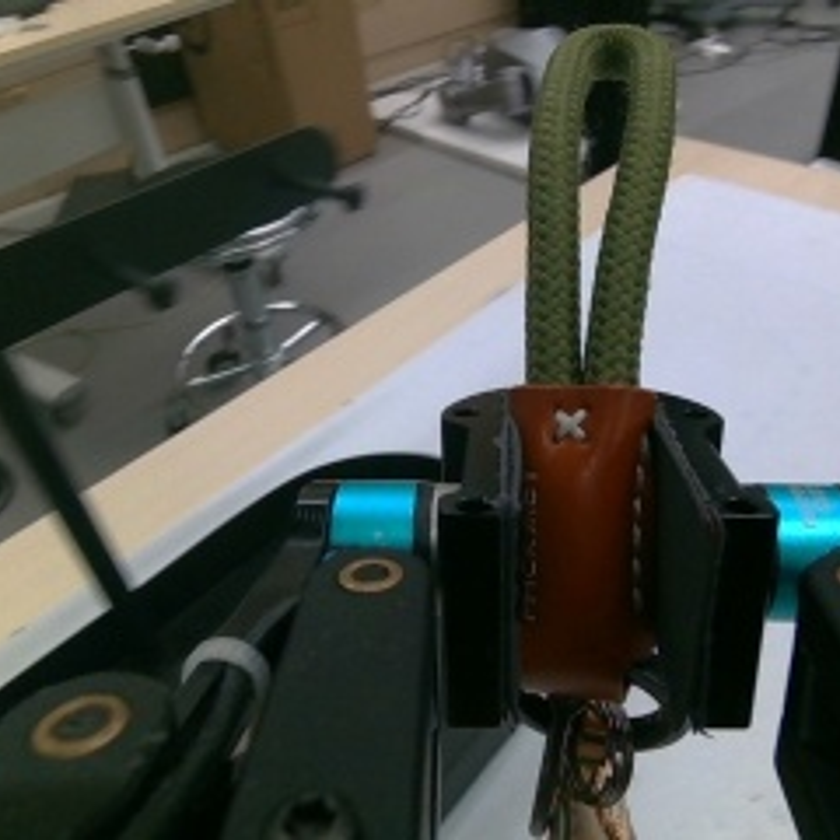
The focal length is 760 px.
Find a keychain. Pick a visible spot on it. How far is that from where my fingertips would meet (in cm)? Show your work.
Where the fingertips would meet: at (570, 462), depth ≈ 11.2 cm
Keychain: at (589, 526), depth ≈ 9.0 cm
Forward = object depth - fingertip depth = 9.0 - 11.2 = -2.2 cm
Right of the fingertips ≈ 0.0 cm
Down from the fingertips ≈ 0.6 cm
Total distance = √(forward² + right² + down²) = √((-2.2)² + 0.0² + 0.6²) = 2.3 cm
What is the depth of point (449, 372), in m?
0.463
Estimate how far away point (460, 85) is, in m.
2.481
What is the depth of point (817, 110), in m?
2.584
